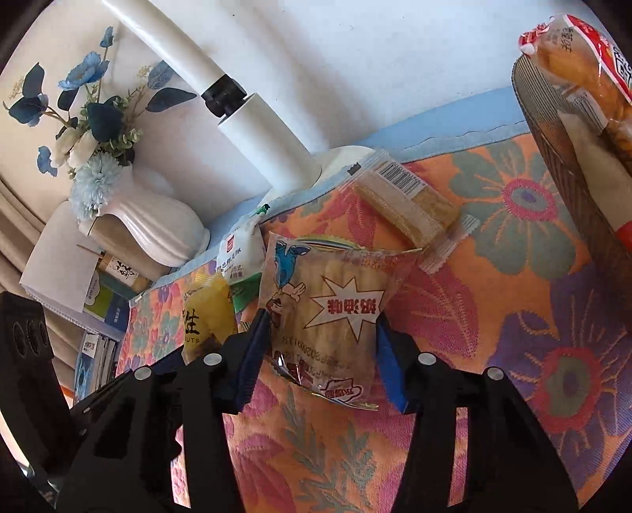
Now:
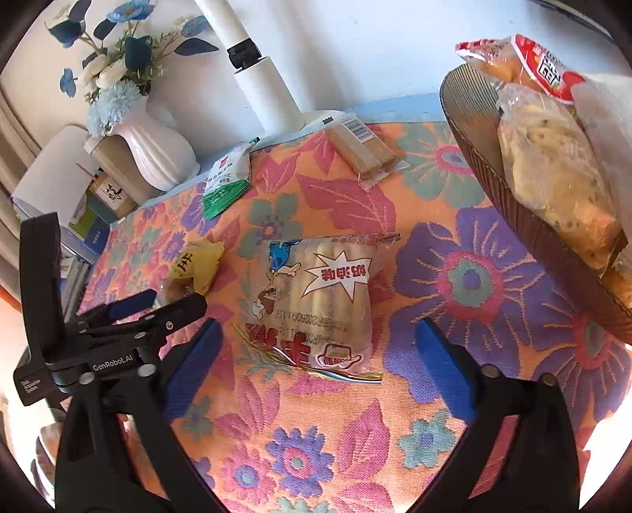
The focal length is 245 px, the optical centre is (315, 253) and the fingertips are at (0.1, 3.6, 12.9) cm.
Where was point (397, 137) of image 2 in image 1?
[449, 177]
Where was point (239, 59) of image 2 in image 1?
[220, 105]
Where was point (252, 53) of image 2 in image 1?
[234, 92]
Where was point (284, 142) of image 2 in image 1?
[302, 205]
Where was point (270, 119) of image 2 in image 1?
[275, 173]
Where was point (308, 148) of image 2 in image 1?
[337, 213]
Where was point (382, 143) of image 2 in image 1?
[437, 194]
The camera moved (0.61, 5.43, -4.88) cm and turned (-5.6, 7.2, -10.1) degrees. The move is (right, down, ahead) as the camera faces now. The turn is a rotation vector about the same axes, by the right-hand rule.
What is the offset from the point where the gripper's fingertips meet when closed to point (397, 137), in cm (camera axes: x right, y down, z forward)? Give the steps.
Same point in image 1: (449, 177)
Lens distortion: too large to triangulate
Estimated depth ≈ 19.1 cm
Right of the camera ≈ 7.3 cm
Down from the camera ≈ -10.3 cm
Offset = (right, down, depth) - fingertips = (7.3, -10.3, 19.1) - (0.1, 3.6, 12.9) = (7.2, -13.9, 6.2) cm
If I closed now, would that point be between the fingertips? no
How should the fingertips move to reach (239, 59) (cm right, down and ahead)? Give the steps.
Same point in image 1: (220, 105)
Lens distortion: too large to triangulate
Estimated depth ≈ 18.6 cm
Right of the camera ≈ -7.9 cm
Down from the camera ≈ -20.2 cm
Offset = (right, down, depth) - fingertips = (-7.9, -20.2, 18.6) - (0.1, 3.6, 12.9) = (-8.0, -23.8, 5.7) cm
If I closed now, would that point be between the fingertips? no
